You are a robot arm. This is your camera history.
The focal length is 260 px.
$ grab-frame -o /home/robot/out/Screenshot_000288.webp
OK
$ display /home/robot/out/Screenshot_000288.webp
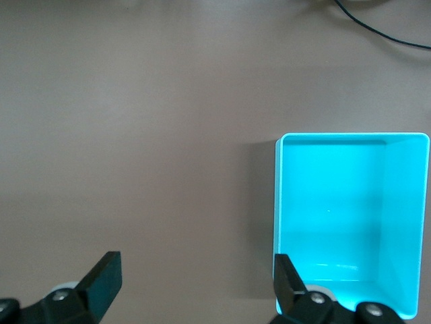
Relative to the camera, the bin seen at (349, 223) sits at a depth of 540 mm.
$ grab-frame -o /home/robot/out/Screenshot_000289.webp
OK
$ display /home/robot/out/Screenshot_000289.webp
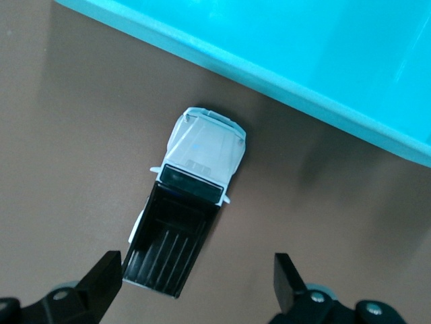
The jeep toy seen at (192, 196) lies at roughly 162 mm from the camera.
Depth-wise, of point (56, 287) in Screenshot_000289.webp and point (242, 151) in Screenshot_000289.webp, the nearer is point (242, 151) in Screenshot_000289.webp.
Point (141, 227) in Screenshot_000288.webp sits 557 mm from the camera.
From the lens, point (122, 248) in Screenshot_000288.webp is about 564 mm away.
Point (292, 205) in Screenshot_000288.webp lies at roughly 541 mm from the camera.
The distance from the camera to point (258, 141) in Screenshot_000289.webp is 204 mm.
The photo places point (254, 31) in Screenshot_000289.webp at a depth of 189 mm.
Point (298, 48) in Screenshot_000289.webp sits 192 mm from the camera.
